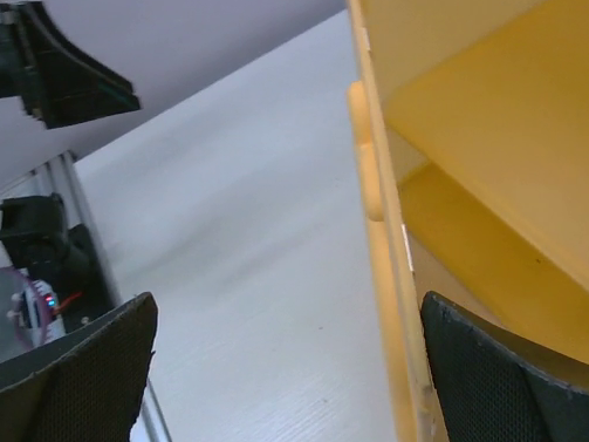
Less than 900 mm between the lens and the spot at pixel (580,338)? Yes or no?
yes
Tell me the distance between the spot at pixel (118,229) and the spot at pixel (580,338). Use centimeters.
62.2 cm
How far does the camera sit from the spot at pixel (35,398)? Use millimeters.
78 mm
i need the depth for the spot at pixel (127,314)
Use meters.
0.124 m
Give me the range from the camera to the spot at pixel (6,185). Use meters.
0.848 m
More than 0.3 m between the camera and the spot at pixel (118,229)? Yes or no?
yes
